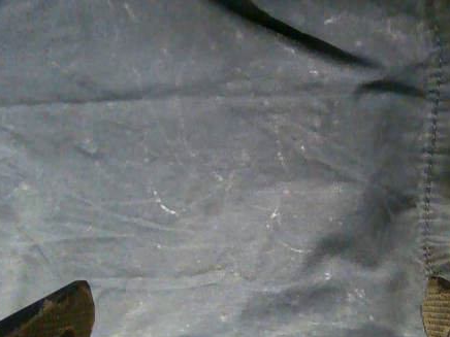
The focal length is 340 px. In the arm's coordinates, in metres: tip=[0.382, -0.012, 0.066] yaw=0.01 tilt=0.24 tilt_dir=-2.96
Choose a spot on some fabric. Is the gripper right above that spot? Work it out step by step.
Fabric: at (197, 149)
Where the gripper would land: (294, 184)
Error right in the picture ≈ -0.050 m
Error up in the picture ≈ 0.012 m
Picture right, in the arm's axes = (cos(yaw), sin(yaw)) = (cos(0.01), sin(0.01)) = (1.000, 0.010)
Picture up, in the arm's axes = (-sin(yaw), cos(yaw)) = (-0.010, 1.000)
Move = error right · picture right + error up · picture up = -0.050 · (1.000, 0.010) + 0.012 · (-0.010, 1.000) = (-0.050, 0.011) m
Goal = tip + move = (0.382, -0.012) + (-0.050, 0.011) = (0.332, -0.001) m
Distance to move = √((-0.050)² + 0.011²) = 0.051 m
Lined up (within 0.02 m)? 0.051 ≥ 0.02, so no
